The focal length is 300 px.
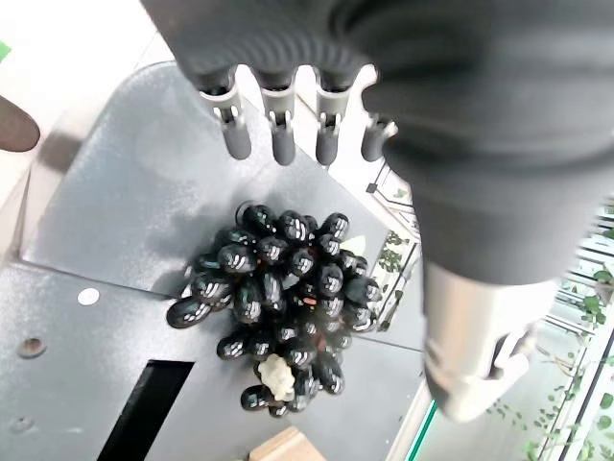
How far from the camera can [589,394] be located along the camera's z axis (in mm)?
677

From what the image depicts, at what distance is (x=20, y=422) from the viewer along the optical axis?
0.607ft

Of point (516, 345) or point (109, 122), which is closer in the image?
point (516, 345)

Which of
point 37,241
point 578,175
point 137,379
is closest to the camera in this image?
point 578,175

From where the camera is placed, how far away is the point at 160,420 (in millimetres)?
253

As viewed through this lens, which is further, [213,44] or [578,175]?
[213,44]

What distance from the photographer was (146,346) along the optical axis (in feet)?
0.744

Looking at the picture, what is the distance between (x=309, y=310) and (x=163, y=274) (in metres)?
0.122

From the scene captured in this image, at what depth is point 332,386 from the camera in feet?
0.802

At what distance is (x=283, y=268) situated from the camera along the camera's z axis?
0.237 meters

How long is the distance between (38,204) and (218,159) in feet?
0.364

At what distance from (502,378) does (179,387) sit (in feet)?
0.851

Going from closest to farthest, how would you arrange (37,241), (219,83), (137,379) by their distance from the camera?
1. (219,83)
2. (37,241)
3. (137,379)

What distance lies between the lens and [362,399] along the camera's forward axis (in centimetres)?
51.1

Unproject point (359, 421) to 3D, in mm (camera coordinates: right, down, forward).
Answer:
(80, 304, 525)

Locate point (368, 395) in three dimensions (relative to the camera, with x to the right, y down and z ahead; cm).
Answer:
(9.7, 26.0, 52.6)

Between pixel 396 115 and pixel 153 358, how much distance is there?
249 mm

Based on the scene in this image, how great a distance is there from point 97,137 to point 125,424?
0.219 meters

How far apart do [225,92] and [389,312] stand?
437mm

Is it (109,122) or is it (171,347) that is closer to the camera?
(109,122)

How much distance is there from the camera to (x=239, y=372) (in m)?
0.300

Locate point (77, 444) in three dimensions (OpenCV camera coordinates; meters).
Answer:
(-0.165, 0.140, 0.211)

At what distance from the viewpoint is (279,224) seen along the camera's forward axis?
9.03 inches
